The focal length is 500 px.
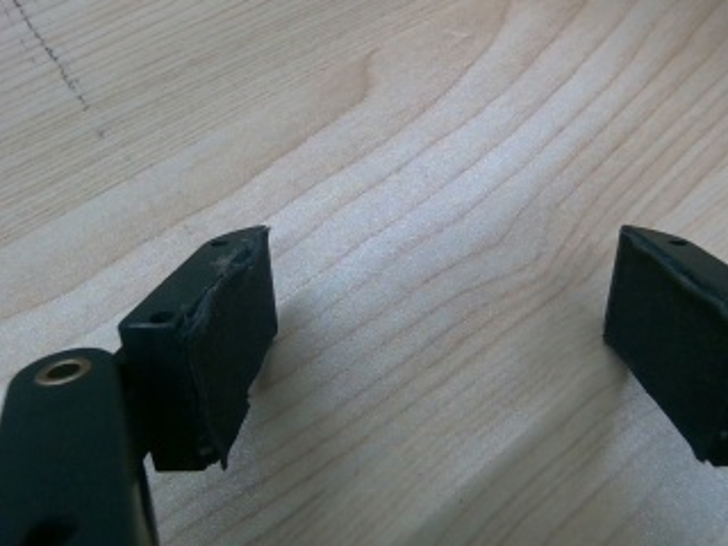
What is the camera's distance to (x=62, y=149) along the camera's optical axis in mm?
129

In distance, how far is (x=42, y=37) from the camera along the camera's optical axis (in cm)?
14.8

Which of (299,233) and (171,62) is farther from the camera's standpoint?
(171,62)

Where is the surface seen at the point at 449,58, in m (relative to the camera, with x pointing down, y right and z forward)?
(-0.060, 0.024, 0.135)

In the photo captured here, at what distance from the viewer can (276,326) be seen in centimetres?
10.1

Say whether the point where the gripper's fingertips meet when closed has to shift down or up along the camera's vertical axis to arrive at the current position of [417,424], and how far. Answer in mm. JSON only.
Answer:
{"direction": "down", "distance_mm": 27}

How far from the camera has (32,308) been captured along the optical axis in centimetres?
11.1

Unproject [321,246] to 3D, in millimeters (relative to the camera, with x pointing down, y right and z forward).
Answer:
(-6, -9, 112)

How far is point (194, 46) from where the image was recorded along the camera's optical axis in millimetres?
143

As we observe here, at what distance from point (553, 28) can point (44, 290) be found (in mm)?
146

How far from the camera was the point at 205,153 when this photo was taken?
0.413 ft

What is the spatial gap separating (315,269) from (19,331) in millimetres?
62

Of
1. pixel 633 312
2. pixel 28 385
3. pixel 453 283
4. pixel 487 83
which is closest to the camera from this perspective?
pixel 28 385

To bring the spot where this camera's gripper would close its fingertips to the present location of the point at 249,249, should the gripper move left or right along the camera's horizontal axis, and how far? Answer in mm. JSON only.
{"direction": "left", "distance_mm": 39}

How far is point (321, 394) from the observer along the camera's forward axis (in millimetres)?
98

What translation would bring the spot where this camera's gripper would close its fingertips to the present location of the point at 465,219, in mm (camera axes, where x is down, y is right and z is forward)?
(-14, 3, 3)

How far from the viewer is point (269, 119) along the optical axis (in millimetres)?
129

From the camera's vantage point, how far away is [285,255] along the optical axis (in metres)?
0.112

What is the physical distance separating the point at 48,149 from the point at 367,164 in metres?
0.079

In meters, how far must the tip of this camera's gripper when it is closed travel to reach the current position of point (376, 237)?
0.020

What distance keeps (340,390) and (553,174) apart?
0.072m

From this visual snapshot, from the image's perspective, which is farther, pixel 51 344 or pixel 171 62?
pixel 171 62

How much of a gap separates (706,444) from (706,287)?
21 mm

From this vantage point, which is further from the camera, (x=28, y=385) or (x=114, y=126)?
(x=114, y=126)

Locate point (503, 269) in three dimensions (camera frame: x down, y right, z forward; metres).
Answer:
(-0.001, 0.031, 0.107)

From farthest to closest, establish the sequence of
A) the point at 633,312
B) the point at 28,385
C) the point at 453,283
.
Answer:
the point at 453,283
the point at 633,312
the point at 28,385
